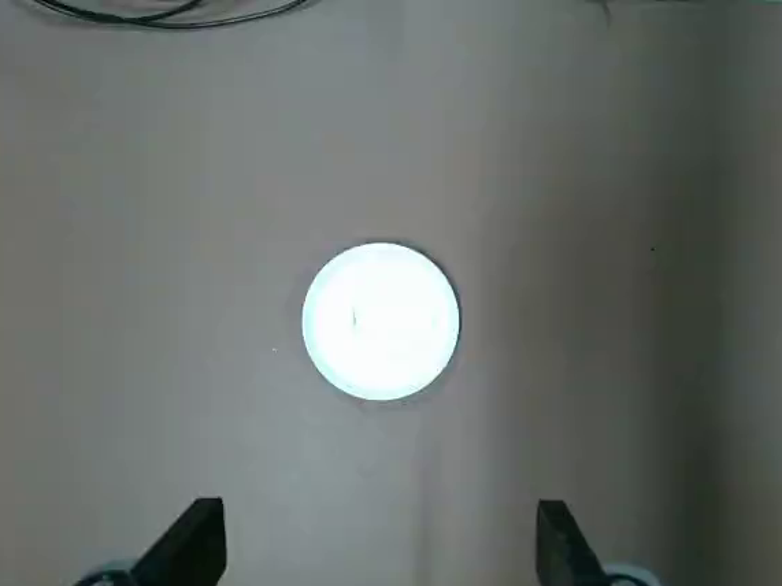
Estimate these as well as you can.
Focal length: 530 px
- the white disc @ [380, 308] width (real): 0.185 meters
